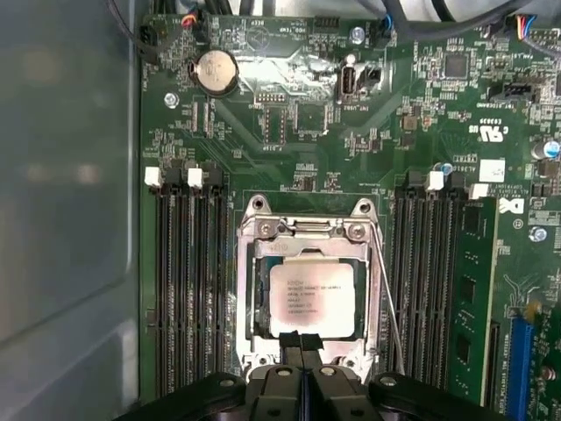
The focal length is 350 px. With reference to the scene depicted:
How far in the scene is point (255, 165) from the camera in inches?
7.20

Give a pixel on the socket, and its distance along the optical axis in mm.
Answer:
(247, 299), 185 mm

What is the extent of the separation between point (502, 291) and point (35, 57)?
0.232m

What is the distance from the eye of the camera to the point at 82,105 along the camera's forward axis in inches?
5.32

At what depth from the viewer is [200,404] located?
9.5cm

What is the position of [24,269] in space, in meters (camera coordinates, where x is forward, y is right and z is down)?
(0.106, -0.079, 0.017)

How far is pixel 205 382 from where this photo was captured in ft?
0.344

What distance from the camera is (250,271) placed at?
18.4cm

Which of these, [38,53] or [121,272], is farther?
[121,272]

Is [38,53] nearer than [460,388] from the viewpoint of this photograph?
Yes

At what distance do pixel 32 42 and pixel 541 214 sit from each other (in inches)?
9.31

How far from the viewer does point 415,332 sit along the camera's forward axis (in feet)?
0.611

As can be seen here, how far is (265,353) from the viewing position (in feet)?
0.595

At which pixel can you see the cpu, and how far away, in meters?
[311, 299], 0.179 meters

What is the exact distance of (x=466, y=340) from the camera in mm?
169

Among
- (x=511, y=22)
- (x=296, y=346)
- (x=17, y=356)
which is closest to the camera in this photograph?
(x=17, y=356)

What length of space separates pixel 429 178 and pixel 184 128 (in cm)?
12.6

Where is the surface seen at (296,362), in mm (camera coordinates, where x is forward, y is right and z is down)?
(128, 6, 55)

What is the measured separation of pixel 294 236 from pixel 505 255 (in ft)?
0.377
